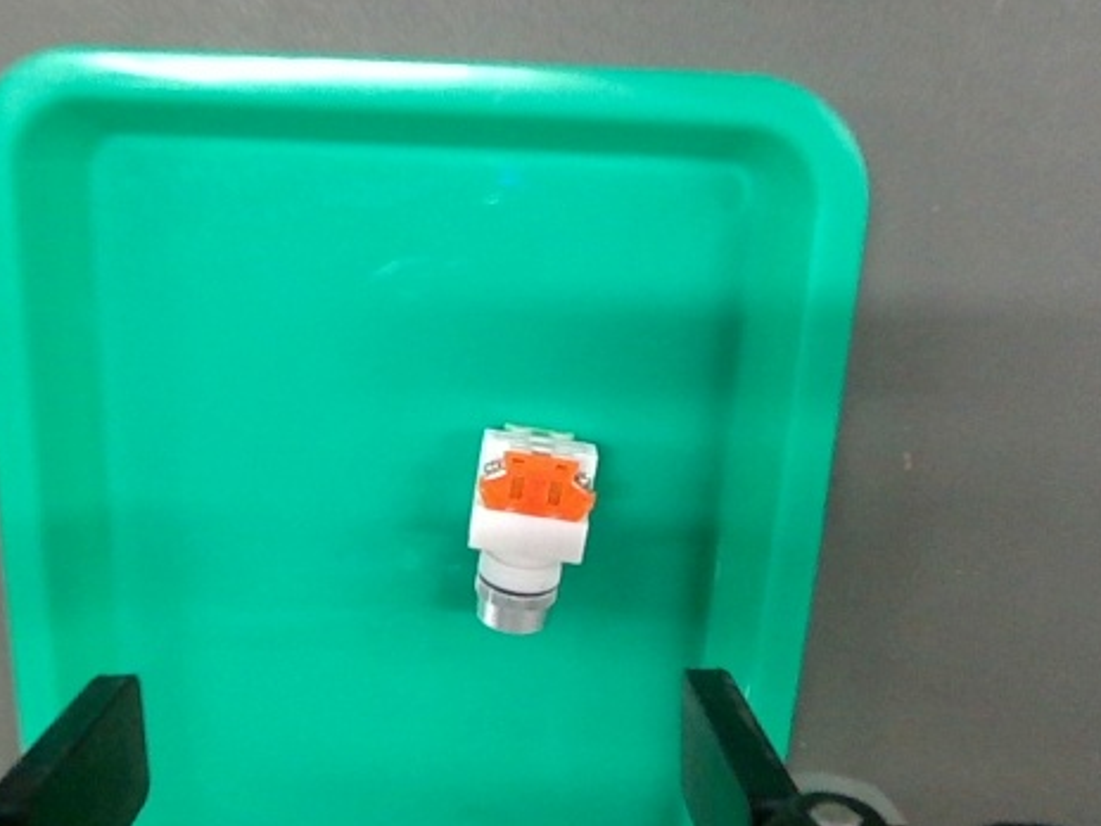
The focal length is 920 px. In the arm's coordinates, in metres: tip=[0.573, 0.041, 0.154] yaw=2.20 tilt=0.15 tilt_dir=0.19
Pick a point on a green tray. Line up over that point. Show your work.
Green tray: pixel (257, 402)
Where the gripper would land: (472, 469)
Gap right in the image ≈ -0.073 m
Gap up in the image ≈ 0.024 m
Image right, in the arm's axes = (cos(yaw), sin(yaw)) = (cos(2.20), sin(2.20)) = (-0.589, 0.808)
Image up, in the arm's axes = (-sin(yaw), cos(yaw)) = (-0.808, -0.589)
Move = gap right × image right + gap up × image up = -0.073 × (-0.589, 0.808) + 0.024 × (-0.808, -0.589) = (0.024, -0.073) m
Target = tip + move = (0.573, 0.041) + (0.024, -0.073) = (0.597, -0.032) m
Distance to move = √(0.024² + (-0.073)²) = 0.077 m
Lined up already (within 0.02 m)? 0.077 ≥ 0.02, so no
